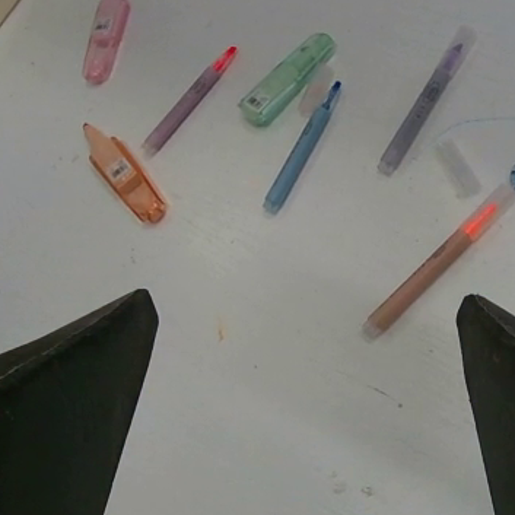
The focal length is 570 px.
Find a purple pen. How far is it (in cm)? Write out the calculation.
Position in the image: (210, 76)
Endpoints: (145, 153), (236, 47)
Apparent span = √((236 − 145)² + (153 − 47)²) = 140 px
Physical span ≈ 10.8 cm
Distance from the camera = focal length × physical span / apparent span = 570 × 10.8 / 140 = 44.0 cm
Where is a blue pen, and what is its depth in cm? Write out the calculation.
Position in the image: (276, 197)
Endpoints: (268, 212), (339, 83)
Apparent span = √((339 − 268)² + (212 − 83)²) = 147 px
Physical span ≈ 10.5 cm
Distance from the camera = focal length × physical span / apparent span = 570 × 10.5 / 147 = 40.7 cm
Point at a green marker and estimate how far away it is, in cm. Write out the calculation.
Position in the image: (292, 73)
Endpoints: (248, 119), (330, 37)
Apparent span = √((330 − 248)² + (119 − 37)²) = 116 px
Physical span ≈ 8.6 cm
Distance from the camera = focal length × physical span / apparent span = 570 × 8.6 / 116 = 42.3 cm
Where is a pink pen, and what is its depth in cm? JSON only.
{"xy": [114, 8], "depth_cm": 48.7}
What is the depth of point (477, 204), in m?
0.350
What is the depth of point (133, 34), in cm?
48.4
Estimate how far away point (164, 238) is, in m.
0.399
